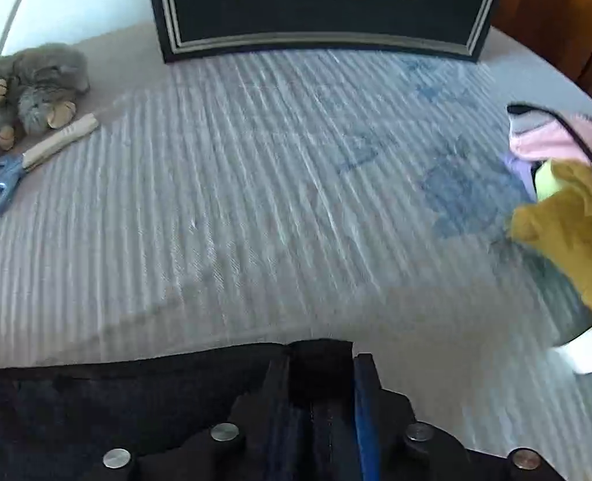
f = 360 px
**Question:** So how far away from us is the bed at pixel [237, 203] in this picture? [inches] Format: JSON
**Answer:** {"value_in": 7.1}

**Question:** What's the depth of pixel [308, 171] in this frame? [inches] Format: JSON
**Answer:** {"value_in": 7.5}

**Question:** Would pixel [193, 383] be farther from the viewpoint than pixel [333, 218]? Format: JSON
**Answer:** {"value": false}

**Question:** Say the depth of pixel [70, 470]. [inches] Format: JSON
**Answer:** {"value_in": 4.1}

